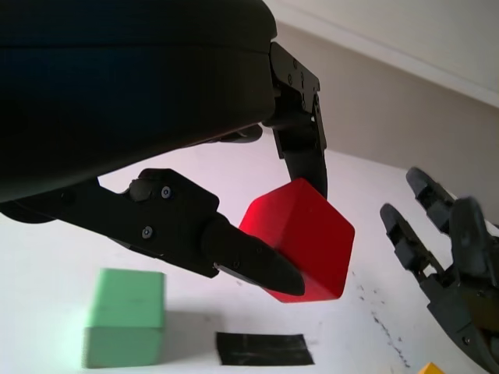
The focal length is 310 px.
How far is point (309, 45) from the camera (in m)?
0.534
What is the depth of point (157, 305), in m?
0.196
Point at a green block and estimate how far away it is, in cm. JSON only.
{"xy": [124, 315], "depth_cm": 18.4}
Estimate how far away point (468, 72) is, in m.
0.638
